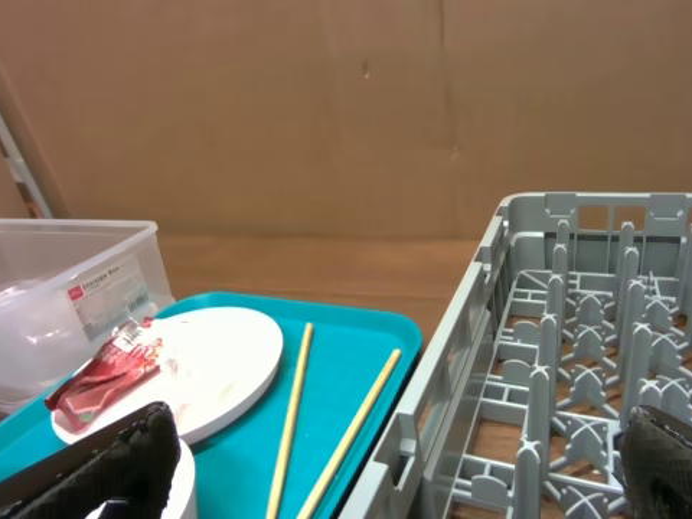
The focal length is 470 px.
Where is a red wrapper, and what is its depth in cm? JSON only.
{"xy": [121, 366], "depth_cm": 40.5}
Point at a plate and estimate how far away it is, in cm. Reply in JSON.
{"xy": [224, 339], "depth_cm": 45.6}
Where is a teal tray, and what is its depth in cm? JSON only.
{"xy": [359, 333], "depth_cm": 45.3}
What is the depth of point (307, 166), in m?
0.66
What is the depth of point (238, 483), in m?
0.31
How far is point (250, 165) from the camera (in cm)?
69.4
